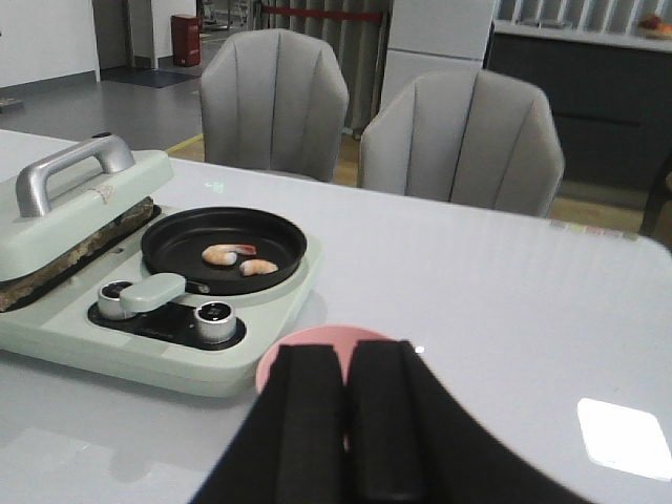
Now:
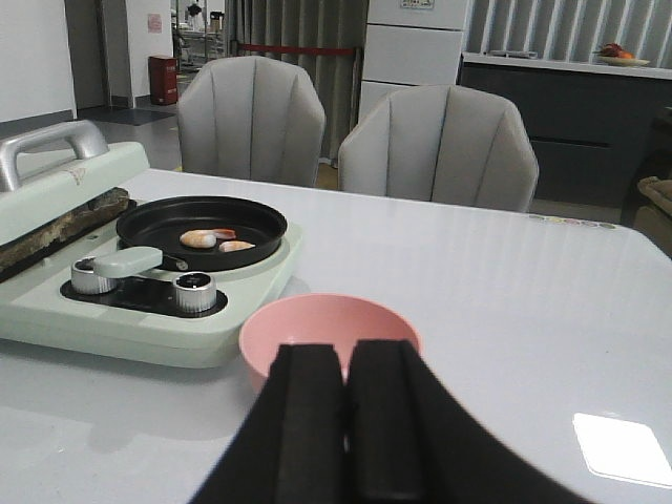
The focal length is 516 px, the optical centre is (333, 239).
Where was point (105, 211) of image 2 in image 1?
[130, 222]
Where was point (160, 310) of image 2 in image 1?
[181, 340]
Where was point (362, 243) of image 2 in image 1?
[380, 250]
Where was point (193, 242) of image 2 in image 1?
[215, 259]
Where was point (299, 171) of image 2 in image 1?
[320, 151]
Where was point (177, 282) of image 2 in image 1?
[199, 314]
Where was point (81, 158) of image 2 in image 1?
[107, 172]
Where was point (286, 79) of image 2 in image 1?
[309, 55]
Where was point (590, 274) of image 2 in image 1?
[608, 293]
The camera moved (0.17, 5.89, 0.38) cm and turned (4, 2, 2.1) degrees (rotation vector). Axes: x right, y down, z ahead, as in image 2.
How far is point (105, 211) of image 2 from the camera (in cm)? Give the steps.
Match in image 1: (130, 222)
Lens distortion: small
With the camera's turn undone = (130, 222) rotated by (-4, -2, -2.1) degrees = (109, 266)
Parallax in y = 266 - 211 = 55 px
Pixels from centre = 266 - 239 = 27 px
Depth = (focal length * move down - pixels from centre * move ahead) / parallax = (516 * 5.89 - 27 * 0.38) / 55 = (3039.24 - 10.26) / 55 = 3028.98 / 55 = 55.1 cm
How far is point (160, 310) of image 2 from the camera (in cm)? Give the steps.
Match in image 1: (181, 340)
Lens distortion: small
With the camera's turn undone = (181, 340) rotated by (-4, -2, -2.1) degrees = (163, 385)
Parallax in y = 385 - 310 = 75 px
Pixels from centre = 385 - 239 = 146 px
Depth = (focal length * move down - pixels from centre * move ahead) / parallax = (516 * 5.89 - 146 * 0.38) / 75 = (3039.24 - 55.48) / 75 = 2983.76 / 75 = 39.8 cm
